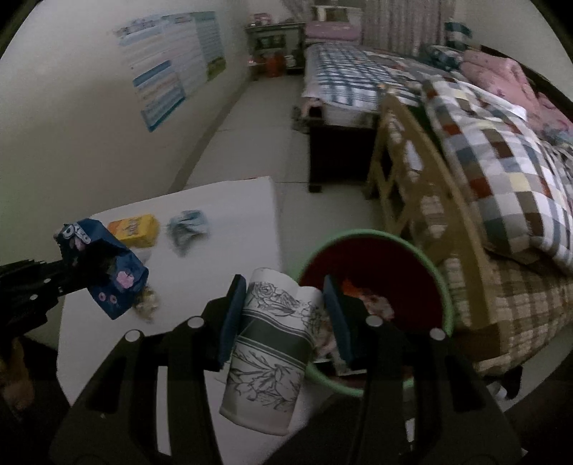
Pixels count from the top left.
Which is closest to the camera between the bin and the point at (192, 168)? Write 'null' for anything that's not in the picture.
The bin.

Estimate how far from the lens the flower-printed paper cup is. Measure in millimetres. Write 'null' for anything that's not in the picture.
85 millimetres.

